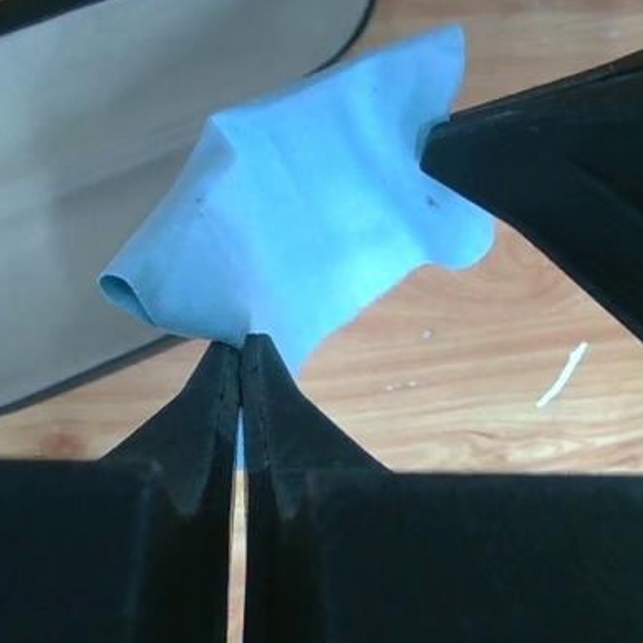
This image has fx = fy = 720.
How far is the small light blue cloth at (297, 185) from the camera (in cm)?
16.9
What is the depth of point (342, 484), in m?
0.033
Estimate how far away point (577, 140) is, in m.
0.142
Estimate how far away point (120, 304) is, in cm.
13.2
